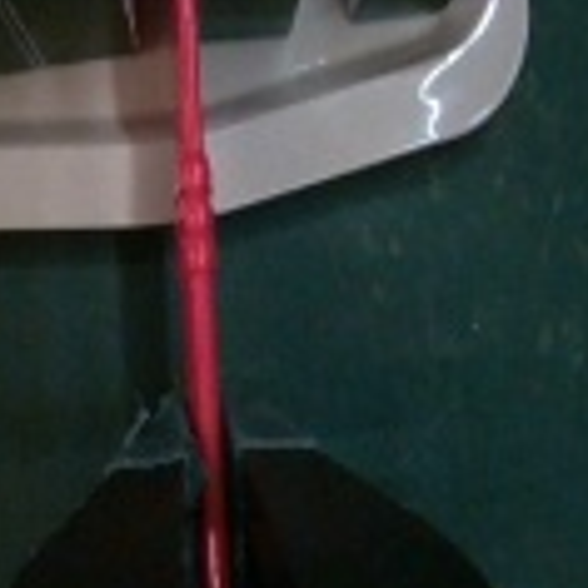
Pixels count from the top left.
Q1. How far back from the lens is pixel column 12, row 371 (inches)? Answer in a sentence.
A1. The photo places pixel column 12, row 371 at a depth of 6.9 in.

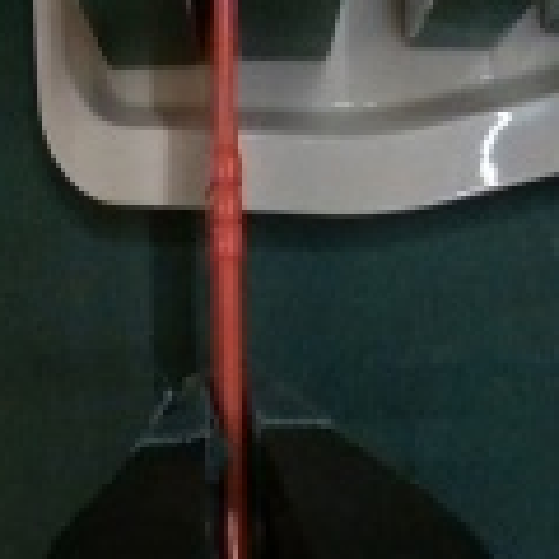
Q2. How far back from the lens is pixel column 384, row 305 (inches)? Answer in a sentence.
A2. The photo places pixel column 384, row 305 at a depth of 7.2 in.

